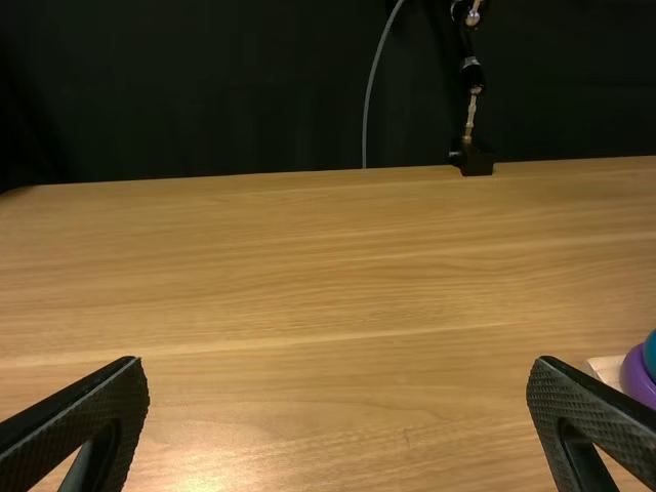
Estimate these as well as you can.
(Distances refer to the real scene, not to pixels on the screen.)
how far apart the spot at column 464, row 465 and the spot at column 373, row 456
Just about 5.2 cm.

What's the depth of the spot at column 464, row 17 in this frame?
I'd say 48.2 cm.

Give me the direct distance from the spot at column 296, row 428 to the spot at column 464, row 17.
49.0 cm

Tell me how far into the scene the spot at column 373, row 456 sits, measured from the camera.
Approximately 23.1 cm.

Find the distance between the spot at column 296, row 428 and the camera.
The camera is 24.8 cm from the spot at column 296, row 428.

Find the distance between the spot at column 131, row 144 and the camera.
Somewhere near 65.3 cm.

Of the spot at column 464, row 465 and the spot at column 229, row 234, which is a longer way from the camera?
The spot at column 229, row 234 is the more distant one.

